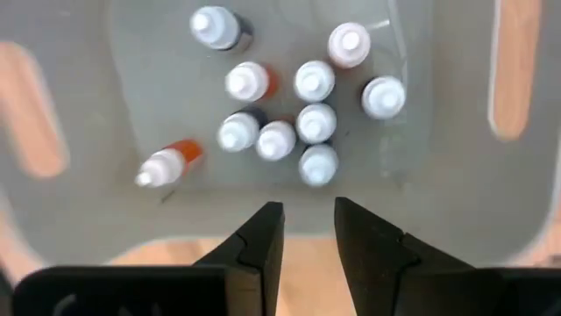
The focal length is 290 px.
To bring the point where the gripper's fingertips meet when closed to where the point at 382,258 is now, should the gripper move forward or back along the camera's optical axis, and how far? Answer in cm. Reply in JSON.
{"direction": "back", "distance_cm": 4.2}

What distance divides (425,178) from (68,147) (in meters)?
0.233

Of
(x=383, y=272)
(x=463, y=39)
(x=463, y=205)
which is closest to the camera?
(x=383, y=272)

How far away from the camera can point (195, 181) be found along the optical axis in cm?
18.6

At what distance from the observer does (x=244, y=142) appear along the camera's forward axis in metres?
0.139

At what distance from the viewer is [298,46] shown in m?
0.154

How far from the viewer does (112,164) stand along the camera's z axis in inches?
7.57

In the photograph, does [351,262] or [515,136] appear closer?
[351,262]

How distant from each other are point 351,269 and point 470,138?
114 millimetres

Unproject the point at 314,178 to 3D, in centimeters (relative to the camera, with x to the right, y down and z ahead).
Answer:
(1.6, 0.9, 13.7)

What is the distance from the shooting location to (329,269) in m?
0.190

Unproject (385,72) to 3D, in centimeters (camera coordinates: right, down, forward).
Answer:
(5.5, -4.6, 15.1)

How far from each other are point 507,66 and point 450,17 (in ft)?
0.127

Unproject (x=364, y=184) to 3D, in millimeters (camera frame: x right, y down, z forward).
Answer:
(49, 15, 169)

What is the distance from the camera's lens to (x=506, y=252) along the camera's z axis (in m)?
0.164

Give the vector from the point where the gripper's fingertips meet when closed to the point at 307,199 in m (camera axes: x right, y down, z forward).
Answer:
(0.005, 0.006, 0.065)

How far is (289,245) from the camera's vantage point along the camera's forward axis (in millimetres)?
190

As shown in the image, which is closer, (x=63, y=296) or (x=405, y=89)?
(x=63, y=296)

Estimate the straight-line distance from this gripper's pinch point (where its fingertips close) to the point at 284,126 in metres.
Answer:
0.046

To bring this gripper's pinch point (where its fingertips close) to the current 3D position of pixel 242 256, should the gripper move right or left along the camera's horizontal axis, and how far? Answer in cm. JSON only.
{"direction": "left", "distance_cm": 1.9}

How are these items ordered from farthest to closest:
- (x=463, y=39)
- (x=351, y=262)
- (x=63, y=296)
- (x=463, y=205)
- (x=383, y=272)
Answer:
(x=463, y=205), (x=463, y=39), (x=351, y=262), (x=383, y=272), (x=63, y=296)

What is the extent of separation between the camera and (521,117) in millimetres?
147

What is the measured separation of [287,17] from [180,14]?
61 millimetres

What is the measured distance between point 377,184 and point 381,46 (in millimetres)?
77

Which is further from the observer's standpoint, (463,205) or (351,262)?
(463,205)

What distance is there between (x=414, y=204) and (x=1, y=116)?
0.923ft

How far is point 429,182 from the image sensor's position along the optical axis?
0.534ft
